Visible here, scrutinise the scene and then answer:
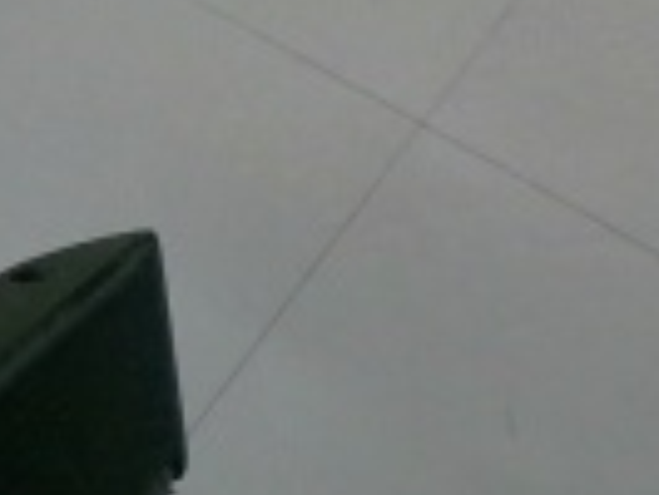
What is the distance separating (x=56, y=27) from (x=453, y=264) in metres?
0.097

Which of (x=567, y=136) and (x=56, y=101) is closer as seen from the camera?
(x=567, y=136)

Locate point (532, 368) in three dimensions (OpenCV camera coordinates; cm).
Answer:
(3.5, 2.1, 18.2)

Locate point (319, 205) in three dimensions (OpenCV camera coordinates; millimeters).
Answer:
(-1, -8, 203)

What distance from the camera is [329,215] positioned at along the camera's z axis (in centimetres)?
20.2

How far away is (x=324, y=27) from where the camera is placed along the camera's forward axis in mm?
218

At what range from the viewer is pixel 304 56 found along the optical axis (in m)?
0.216

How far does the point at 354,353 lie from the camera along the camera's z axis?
191mm

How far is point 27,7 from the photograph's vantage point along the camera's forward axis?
0.777 feet

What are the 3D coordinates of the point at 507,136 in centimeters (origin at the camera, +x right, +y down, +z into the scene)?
(3.3, -2.1, 19.9)

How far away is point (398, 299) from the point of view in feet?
0.632

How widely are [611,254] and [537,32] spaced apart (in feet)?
0.160

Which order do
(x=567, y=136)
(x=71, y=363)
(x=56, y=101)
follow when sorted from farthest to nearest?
(x=56, y=101), (x=567, y=136), (x=71, y=363)

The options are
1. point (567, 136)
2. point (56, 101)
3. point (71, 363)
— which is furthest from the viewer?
point (56, 101)

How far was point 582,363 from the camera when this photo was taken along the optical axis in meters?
0.180

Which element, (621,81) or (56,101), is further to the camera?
(56,101)

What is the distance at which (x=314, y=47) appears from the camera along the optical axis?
0.217 meters

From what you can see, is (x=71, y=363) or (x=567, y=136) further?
(x=567, y=136)

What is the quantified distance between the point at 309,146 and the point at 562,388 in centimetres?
6.7

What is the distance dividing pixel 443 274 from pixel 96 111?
77mm

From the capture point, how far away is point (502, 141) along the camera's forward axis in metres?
0.199
